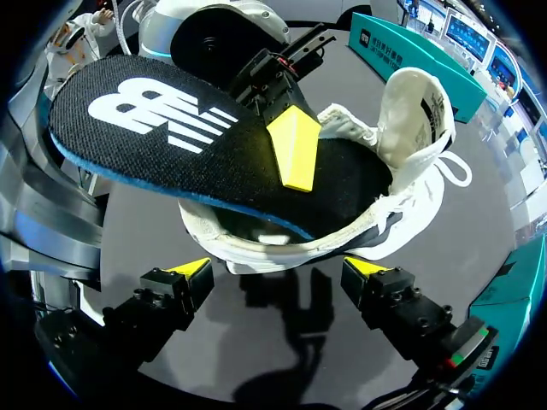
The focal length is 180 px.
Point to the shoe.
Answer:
(402,196)

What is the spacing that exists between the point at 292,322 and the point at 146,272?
197 mm

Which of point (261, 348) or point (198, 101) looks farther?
point (261, 348)

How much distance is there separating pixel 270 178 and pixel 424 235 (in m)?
0.233

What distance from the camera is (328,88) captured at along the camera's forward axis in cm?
30.3

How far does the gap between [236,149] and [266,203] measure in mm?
25

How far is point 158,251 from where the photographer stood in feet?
0.637

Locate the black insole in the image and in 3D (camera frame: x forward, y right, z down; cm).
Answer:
(171, 127), at (5.2, -3.7, -2.4)

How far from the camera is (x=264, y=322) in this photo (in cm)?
15.9

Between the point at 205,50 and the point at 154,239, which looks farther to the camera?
the point at 154,239

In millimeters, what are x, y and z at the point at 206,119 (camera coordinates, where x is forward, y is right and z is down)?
(64, -28, -31)

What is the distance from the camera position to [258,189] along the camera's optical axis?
74mm

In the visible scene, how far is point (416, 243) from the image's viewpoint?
0.179m

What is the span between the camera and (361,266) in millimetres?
88

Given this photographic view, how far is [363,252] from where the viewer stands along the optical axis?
17.1 centimetres

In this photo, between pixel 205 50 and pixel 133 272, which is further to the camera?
pixel 133 272

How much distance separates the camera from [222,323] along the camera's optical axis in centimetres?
15.9

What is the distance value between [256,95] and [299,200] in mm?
86

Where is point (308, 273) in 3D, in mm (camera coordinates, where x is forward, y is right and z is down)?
(179, 33, 82)
